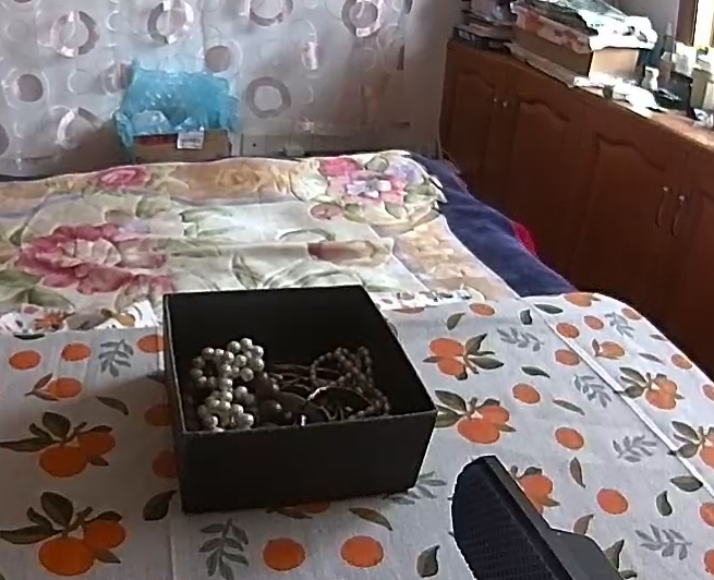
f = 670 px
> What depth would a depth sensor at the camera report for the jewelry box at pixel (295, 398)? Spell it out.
thirty-eight centimetres
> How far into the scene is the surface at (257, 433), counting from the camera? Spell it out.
thirty centimetres
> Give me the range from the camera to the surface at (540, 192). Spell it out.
one hundred ninety-eight centimetres
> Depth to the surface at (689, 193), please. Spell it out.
one hundred forty-five centimetres
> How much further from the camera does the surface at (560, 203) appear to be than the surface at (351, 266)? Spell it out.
seventy-one centimetres
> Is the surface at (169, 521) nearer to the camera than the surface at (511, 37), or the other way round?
the surface at (169, 521)
